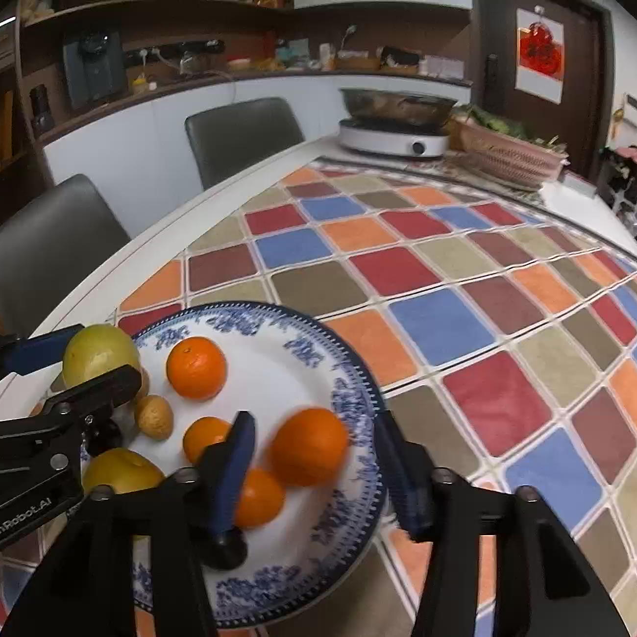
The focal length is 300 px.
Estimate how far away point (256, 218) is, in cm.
35.5
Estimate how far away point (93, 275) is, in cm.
30.8
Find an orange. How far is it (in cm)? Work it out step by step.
Pixel: (196, 370)
Opposite edges: (196, 336), (196, 400)
Size in the image = 400 - 336 = 64 px
Real size ≈ 3.9 cm
Distance = focal length × real size / size in the image = 300 × 3.9 / 64 = 18.3 cm
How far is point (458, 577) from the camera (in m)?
0.04
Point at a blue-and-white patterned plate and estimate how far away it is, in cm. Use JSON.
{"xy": [289, 363], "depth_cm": 19.5}
